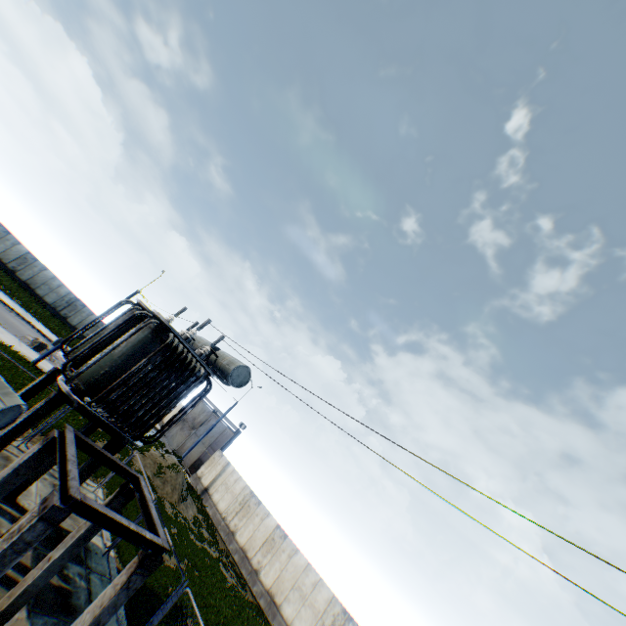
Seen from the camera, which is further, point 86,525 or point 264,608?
point 264,608

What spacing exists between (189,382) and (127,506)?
1061 centimetres

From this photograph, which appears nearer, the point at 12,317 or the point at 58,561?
the point at 58,561

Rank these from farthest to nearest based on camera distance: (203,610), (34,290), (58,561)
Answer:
(34,290), (203,610), (58,561)

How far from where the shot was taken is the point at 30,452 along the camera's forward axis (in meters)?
6.25

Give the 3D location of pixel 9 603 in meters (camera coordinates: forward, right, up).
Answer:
(6.33, -6.14, -5.86)

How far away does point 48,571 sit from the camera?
666cm

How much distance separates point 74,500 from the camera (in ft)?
15.9

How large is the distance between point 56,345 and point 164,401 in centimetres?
1731

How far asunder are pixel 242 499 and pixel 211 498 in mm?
3306

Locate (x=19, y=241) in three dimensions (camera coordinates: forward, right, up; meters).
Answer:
(36.44, -34.22, 8.37)

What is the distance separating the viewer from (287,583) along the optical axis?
19797 millimetres

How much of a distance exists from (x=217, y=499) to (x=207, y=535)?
4.62 metres

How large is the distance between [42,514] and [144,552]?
7.07 ft

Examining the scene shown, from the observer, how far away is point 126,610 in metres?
10.0

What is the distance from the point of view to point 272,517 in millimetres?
23484

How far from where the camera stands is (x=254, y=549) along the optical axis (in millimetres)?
22281

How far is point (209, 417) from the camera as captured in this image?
1420 inches

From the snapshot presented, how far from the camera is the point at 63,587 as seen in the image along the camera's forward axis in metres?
8.68

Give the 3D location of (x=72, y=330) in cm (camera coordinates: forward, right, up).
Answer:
(4100, -3145, -224)

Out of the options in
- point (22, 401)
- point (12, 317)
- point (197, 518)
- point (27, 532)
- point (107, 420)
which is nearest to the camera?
point (27, 532)

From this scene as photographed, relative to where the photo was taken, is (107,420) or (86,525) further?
(107,420)

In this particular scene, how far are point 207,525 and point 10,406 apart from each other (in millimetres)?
23659
